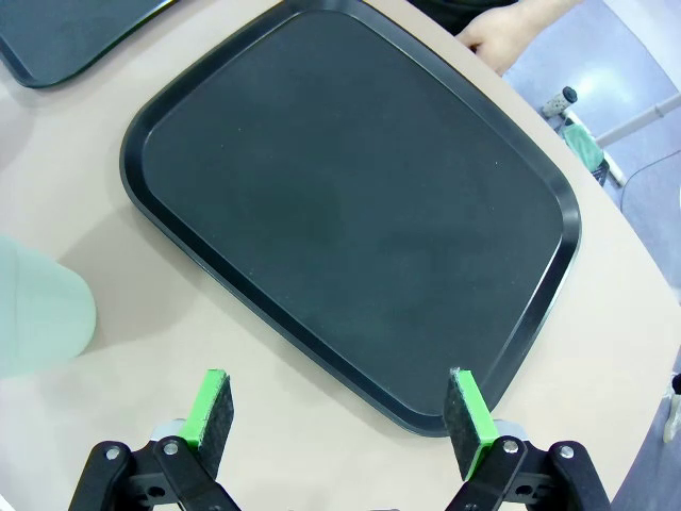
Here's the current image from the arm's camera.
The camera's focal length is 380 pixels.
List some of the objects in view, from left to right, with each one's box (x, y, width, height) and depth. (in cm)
- light green cup: [0, 236, 96, 142]; 15.6 cm
- black tray: [121, 0, 459, 435]; 27.6 cm

